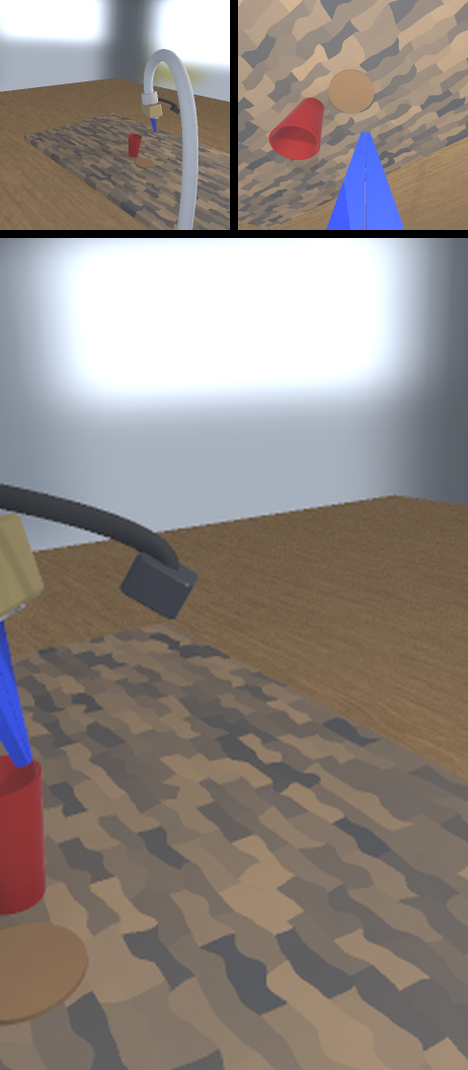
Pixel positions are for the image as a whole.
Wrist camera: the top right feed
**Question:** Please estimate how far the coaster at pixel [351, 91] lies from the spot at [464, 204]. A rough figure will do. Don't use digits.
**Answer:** two hundred seventy-four centimetres

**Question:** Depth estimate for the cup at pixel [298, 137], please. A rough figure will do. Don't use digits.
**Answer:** twenty-seven centimetres

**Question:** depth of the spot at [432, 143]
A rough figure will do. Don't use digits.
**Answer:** thirty-seven centimetres

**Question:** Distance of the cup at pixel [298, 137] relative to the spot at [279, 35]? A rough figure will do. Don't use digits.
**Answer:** seventeen centimetres

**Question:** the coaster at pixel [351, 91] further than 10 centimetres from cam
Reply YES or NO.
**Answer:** YES

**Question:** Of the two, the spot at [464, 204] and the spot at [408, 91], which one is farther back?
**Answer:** the spot at [464, 204]

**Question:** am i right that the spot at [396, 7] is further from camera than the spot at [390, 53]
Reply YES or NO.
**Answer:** NO

